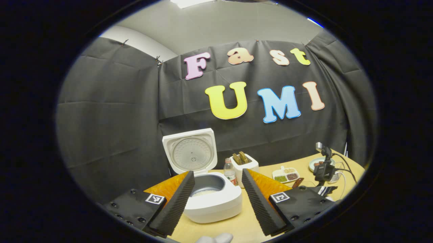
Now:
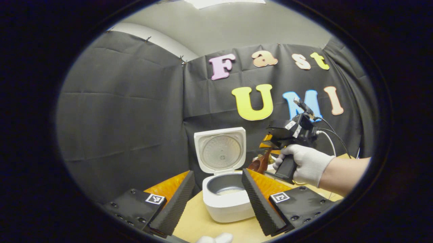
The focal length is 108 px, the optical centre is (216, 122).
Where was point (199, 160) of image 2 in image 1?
[171, 162]
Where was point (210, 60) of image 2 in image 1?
[185, 60]
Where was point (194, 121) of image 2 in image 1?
[169, 122]
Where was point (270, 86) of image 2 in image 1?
[244, 84]
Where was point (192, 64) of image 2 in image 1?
[167, 65]
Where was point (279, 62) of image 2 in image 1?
[255, 59]
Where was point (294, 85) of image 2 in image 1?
[269, 82]
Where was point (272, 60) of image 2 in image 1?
[248, 57]
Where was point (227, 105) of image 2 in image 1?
[200, 105]
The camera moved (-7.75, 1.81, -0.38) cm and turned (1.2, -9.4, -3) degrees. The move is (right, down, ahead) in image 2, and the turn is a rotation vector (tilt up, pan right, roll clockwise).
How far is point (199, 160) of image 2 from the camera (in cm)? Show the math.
Match in image 1: (171, 162)
Lens distortion: too large to triangulate
Depth by eye ≈ 53.0 cm
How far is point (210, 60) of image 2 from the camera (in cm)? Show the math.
Match in image 1: (185, 60)
Lens distortion: too large to triangulate
Depth by eye ≈ 107.2 cm
